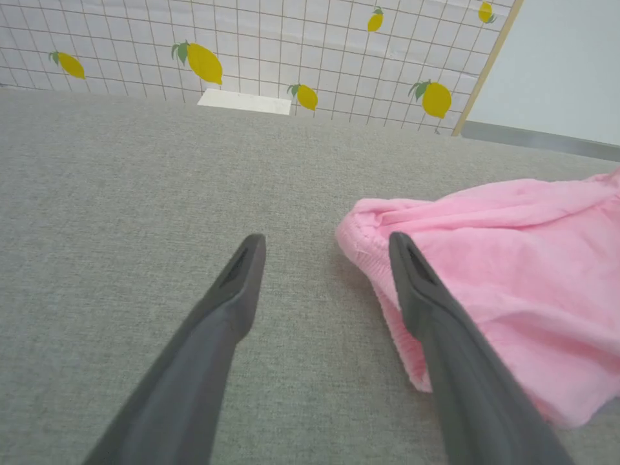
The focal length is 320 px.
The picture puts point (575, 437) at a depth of 15.0 centimetres.
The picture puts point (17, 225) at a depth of 19.5 centimetres.
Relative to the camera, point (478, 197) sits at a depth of 20.5 centimetres.
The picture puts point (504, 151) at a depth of 34.7 centimetres.
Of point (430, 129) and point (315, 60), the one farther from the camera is point (430, 129).
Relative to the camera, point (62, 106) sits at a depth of 30.5 centimetres.
